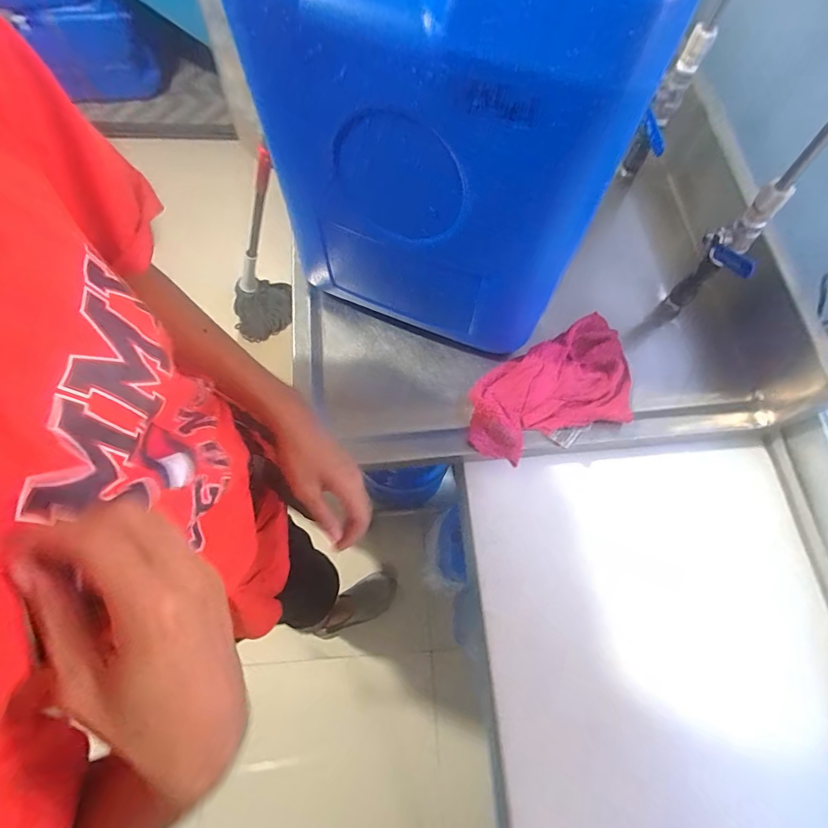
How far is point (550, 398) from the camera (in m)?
0.56
